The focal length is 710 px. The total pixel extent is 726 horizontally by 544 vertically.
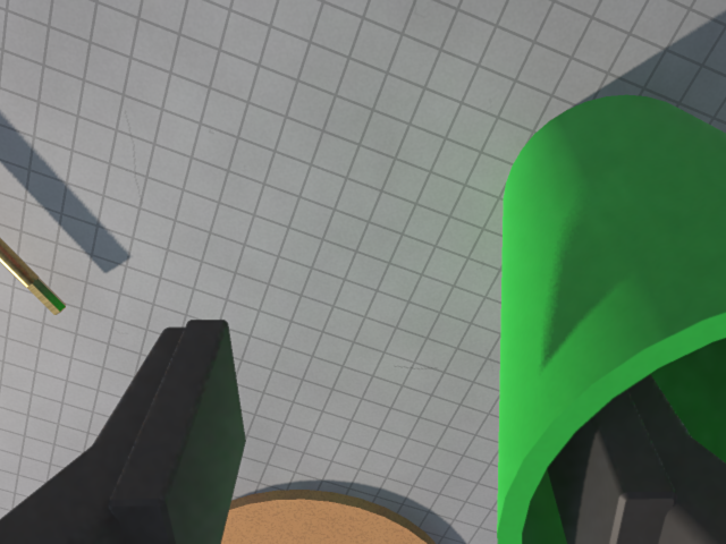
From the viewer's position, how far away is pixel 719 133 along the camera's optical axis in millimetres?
125

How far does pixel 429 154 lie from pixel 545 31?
0.037 m

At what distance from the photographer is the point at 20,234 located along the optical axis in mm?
183

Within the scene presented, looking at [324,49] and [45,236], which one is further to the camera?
[45,236]

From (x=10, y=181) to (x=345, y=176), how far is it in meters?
0.082

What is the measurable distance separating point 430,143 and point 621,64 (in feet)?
0.147

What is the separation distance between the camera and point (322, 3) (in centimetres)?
15.0

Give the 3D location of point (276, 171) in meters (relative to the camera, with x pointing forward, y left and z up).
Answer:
(0.170, 0.021, 0.024)

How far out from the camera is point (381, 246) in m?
0.178

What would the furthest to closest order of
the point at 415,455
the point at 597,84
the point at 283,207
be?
the point at 415,455
the point at 283,207
the point at 597,84

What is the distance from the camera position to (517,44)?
15.1 centimetres

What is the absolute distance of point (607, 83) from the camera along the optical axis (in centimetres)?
15.4

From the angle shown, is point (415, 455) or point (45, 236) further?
point (415, 455)

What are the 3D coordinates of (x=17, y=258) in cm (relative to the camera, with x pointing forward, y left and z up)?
(17.8, 8.5, 0.3)

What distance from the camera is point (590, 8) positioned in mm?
146

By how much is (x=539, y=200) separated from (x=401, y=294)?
0.211 feet

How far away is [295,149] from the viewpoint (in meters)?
0.167

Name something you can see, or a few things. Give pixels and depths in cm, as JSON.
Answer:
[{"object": "cup", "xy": [670, 277], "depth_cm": 7.8}]
